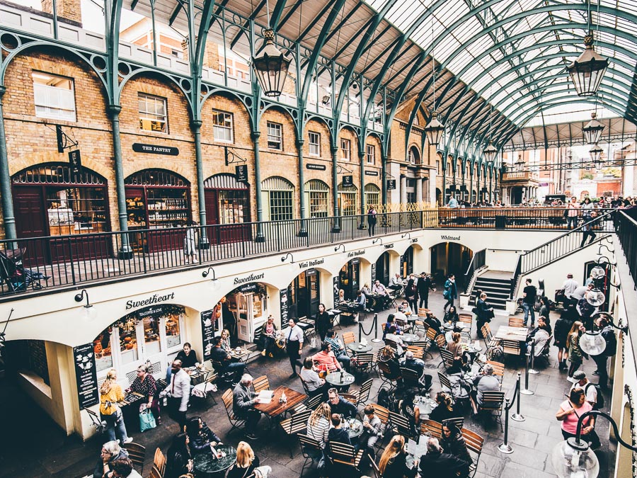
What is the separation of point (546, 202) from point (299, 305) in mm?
28077

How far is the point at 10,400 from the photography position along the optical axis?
35.2 ft

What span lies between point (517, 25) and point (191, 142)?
2246 cm

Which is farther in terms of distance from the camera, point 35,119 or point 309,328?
point 309,328

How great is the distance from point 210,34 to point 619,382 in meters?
17.9

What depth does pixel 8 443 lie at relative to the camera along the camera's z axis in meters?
8.62

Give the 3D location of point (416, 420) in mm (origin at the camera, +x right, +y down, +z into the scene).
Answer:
(1859, 3456, 7308)

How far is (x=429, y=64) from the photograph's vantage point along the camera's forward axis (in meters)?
24.9

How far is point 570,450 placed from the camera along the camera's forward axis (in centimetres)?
285

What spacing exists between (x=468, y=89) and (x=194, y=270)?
26033mm

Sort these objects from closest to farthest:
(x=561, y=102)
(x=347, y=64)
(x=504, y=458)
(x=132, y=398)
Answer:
(x=504, y=458) < (x=132, y=398) < (x=347, y=64) < (x=561, y=102)

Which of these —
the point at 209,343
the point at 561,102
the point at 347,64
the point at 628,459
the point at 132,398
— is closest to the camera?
the point at 628,459

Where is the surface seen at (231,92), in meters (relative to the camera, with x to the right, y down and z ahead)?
(-3.47, -5.80, 15.22)

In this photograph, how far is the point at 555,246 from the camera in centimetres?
1952

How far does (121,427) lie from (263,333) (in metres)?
5.52

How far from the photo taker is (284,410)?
8.35 meters

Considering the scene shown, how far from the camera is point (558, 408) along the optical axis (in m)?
9.26

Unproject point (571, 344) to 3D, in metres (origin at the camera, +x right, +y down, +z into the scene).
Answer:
(6.79, 2.83, 10.35)

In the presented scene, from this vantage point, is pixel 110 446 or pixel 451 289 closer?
pixel 110 446

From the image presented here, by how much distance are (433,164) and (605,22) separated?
13.1 metres

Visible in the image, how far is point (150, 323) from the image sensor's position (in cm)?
1107

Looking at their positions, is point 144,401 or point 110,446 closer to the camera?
point 110,446

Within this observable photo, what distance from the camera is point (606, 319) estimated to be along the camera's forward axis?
815 centimetres
